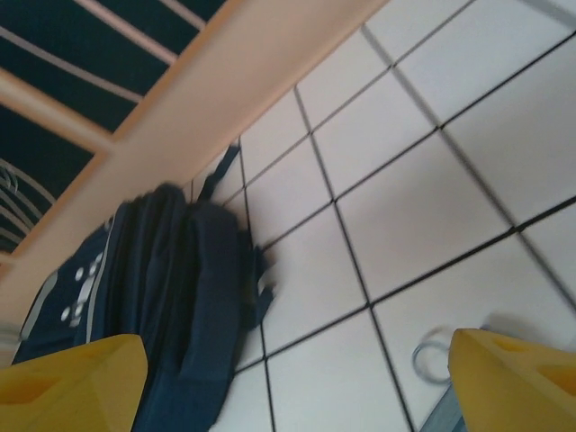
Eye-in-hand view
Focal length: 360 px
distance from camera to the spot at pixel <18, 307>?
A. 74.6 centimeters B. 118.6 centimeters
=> A
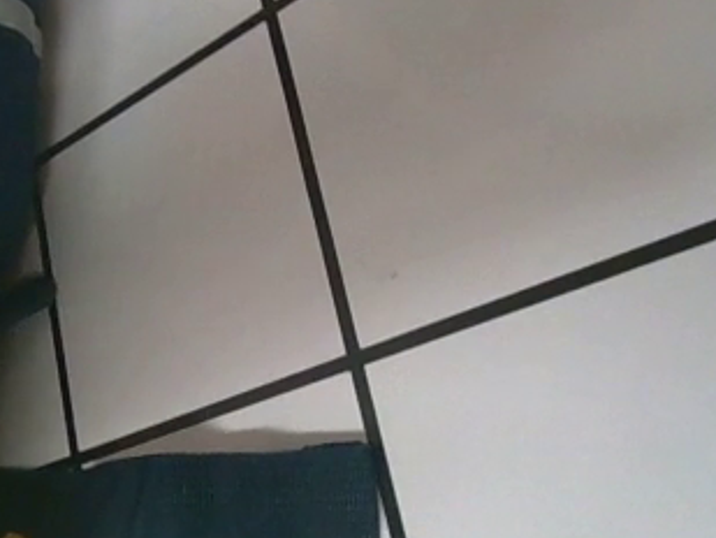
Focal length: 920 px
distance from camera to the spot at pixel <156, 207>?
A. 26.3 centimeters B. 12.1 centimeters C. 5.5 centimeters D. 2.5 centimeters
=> A
